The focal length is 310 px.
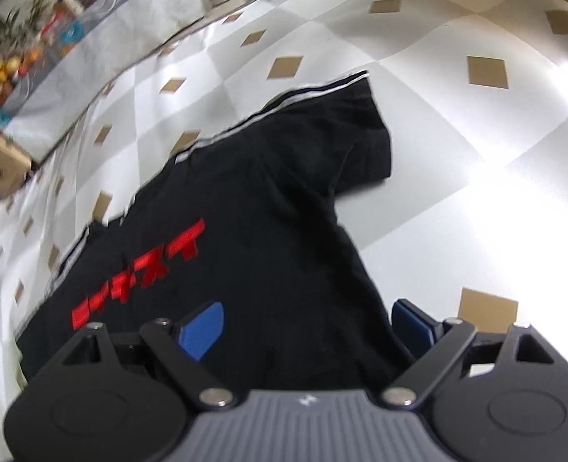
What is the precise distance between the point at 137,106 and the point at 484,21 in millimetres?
586

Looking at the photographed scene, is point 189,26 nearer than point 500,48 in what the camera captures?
No

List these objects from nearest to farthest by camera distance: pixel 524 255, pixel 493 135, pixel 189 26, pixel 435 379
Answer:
pixel 435 379
pixel 524 255
pixel 493 135
pixel 189 26

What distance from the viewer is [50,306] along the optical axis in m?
0.342

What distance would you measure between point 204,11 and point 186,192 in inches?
54.03

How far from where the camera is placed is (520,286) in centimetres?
16.2

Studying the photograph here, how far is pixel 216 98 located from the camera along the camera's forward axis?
0.430m

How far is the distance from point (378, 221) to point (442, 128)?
0.108m

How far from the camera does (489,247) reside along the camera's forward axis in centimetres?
18.1

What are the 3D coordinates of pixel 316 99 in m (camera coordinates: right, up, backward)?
(0.031, 0.130, -0.285)

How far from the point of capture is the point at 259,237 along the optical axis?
247 millimetres

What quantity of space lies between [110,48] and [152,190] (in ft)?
4.234

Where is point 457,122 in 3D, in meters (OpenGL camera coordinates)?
(0.151, 0.097, -0.230)

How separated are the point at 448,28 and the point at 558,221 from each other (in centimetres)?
26.6

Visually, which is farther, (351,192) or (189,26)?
(189,26)

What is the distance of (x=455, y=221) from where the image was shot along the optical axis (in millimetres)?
198

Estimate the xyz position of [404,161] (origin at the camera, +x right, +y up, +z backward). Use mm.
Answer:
(96, 56, -232)

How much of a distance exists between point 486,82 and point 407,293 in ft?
0.751

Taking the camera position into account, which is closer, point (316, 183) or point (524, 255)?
point (524, 255)

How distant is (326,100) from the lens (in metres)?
0.279

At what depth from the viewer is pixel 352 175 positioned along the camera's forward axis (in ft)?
0.757

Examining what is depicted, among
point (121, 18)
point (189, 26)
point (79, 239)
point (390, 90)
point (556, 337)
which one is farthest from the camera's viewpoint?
point (189, 26)

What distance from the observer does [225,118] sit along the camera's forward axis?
38.5 centimetres
